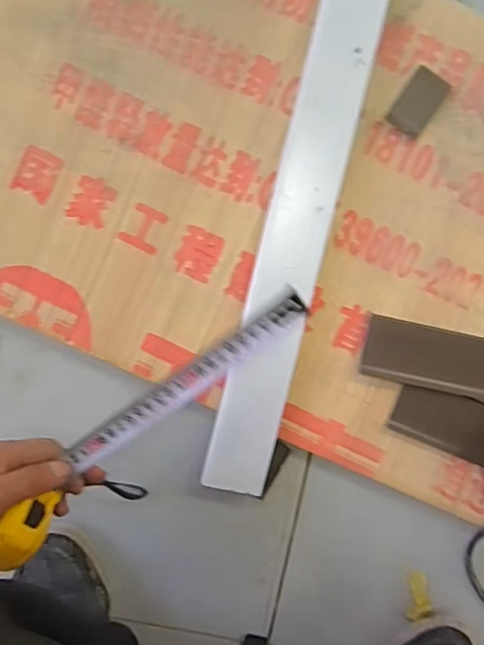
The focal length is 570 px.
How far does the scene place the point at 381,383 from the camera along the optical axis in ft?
1.802

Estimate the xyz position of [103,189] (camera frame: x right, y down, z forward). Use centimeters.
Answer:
(-12.9, -12.4, 53.5)

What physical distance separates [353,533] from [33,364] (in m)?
0.361

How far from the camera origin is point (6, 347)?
1.810 feet

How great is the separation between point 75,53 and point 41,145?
9.0 centimetres

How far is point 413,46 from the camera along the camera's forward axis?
531 millimetres

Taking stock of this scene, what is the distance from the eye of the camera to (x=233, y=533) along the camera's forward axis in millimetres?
561

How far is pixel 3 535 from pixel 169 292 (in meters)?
0.247

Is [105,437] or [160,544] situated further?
[160,544]

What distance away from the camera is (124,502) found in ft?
1.832

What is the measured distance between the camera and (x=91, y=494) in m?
0.556

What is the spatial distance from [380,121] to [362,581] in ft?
1.512

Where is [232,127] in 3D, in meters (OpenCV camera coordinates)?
(-0.008, -0.183, 0.537)

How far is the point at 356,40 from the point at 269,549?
49.2cm

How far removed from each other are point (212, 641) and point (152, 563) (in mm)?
101

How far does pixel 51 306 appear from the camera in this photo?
53.9 cm

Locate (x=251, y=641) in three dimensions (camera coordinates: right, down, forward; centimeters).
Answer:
(1.0, 32.7, 57.3)

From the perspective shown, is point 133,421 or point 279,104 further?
point 279,104

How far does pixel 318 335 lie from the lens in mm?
545

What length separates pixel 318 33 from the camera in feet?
1.717
